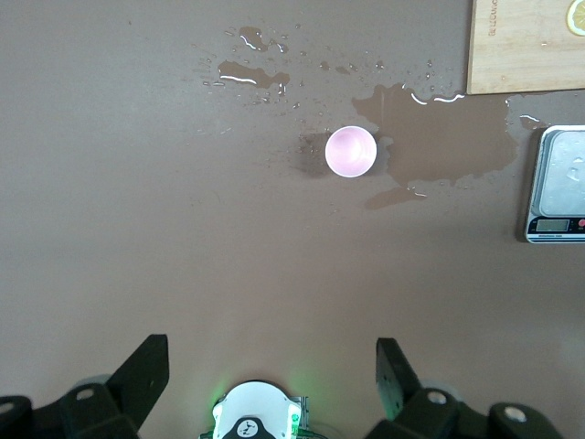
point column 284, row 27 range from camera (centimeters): 56.6
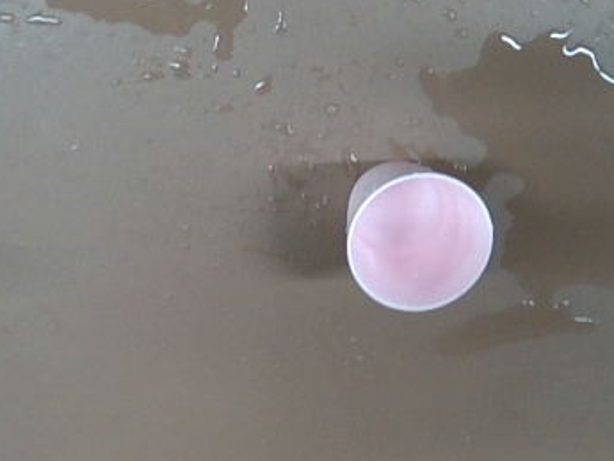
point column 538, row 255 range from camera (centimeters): 46.8
